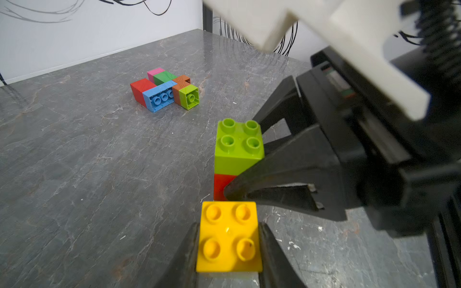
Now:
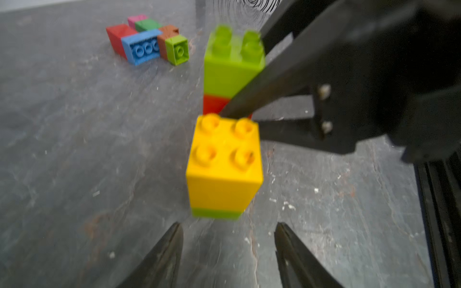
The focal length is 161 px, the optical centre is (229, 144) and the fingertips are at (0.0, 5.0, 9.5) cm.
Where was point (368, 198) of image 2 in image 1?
[372, 235]
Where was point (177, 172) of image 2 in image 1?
[191, 214]
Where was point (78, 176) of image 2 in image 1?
[107, 221]
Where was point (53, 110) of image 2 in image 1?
[87, 160]
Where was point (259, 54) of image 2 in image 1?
[258, 148]
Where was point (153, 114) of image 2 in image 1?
[169, 158]
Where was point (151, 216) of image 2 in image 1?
[169, 258]
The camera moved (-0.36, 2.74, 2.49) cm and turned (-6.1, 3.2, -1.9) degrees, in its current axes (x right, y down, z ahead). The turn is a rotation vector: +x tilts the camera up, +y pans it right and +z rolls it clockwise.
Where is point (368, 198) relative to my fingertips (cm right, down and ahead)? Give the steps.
Same point in image 1: (372, 235)
Lens distortion: small, but non-square pixels can throw off triangulation
Depth by eye: about 18.3 cm
Right of the camera: about 15.8 cm
Down from the camera: about 5.7 cm
From the fingertips = (right, down, depth) - fingertips = (15.8, 5.7, 18.3) - (0.0, 5.0, 9.5) = (15.8, 0.7, 8.8) cm
Would the fingertips close on that exact spot? no
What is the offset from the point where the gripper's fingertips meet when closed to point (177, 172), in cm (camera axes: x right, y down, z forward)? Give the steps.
Same point in image 1: (191, 214)
Lens distortion: small, but non-square pixels can throw off triangulation
Depth by eye: about 16.7 cm
Right of the camera: about -5.3 cm
Down from the camera: about 2.7 cm
From the fingertips = (right, down, depth) - fingertips = (-5.3, 2.7, 16.7) - (0.0, 5.0, 9.5) = (-5.3, -2.3, 7.2) cm
Would the fingertips close on that exact spot? no
